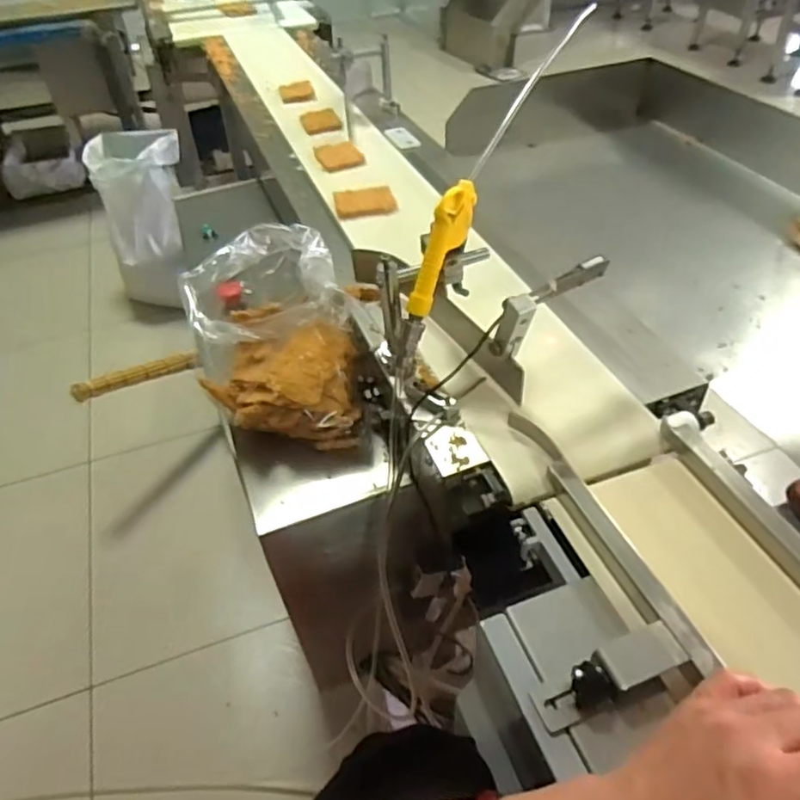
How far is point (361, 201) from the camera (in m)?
0.910
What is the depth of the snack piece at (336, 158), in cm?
106.0
